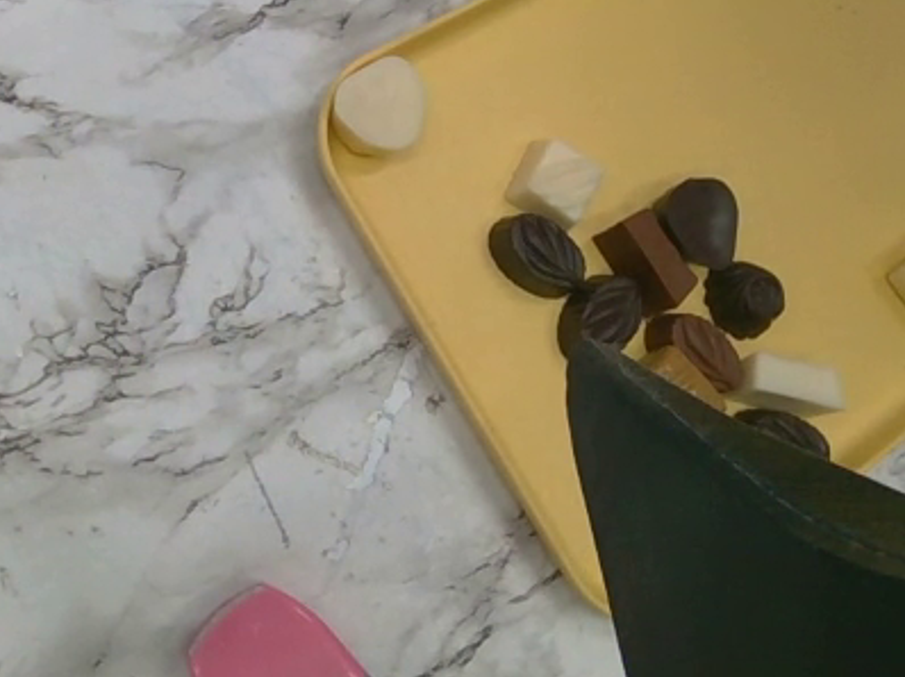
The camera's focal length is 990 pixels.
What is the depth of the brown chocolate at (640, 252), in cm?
34.6
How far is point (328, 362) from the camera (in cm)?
33.2
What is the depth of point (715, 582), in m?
0.095
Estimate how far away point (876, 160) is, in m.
0.399
